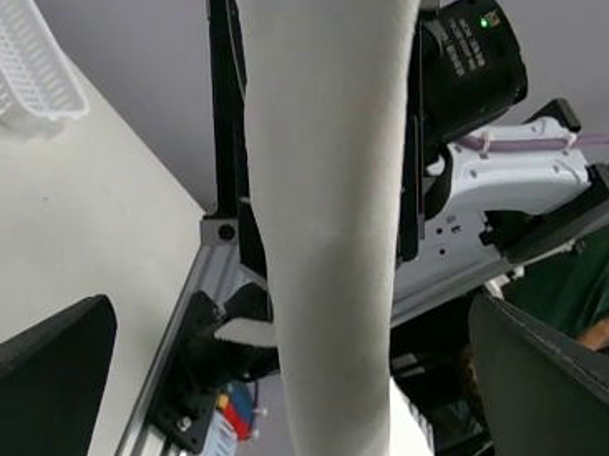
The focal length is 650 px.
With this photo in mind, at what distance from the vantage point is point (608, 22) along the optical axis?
2.639 feet

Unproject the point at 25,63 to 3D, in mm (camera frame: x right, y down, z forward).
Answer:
(-309, -180, 709)

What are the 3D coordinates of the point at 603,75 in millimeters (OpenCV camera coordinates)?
(374, -192, 839)

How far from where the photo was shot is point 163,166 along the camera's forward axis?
0.915 metres

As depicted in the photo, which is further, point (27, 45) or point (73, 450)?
point (27, 45)

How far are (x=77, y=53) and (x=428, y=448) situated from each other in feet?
2.805

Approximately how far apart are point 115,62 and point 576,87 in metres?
0.595

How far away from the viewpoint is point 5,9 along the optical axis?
0.719 m

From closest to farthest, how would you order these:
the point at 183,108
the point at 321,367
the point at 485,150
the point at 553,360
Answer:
the point at 553,360 → the point at 321,367 → the point at 485,150 → the point at 183,108

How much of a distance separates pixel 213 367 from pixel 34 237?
214 mm

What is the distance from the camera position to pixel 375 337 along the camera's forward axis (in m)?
0.134

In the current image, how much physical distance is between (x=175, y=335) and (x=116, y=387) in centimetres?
10.6

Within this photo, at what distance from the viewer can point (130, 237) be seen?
72.3cm

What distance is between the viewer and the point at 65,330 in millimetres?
117

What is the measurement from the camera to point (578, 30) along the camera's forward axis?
811 millimetres

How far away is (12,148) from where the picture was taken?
0.633 meters

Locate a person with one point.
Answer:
(608, 274)

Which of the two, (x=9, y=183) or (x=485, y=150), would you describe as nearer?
(x=485, y=150)
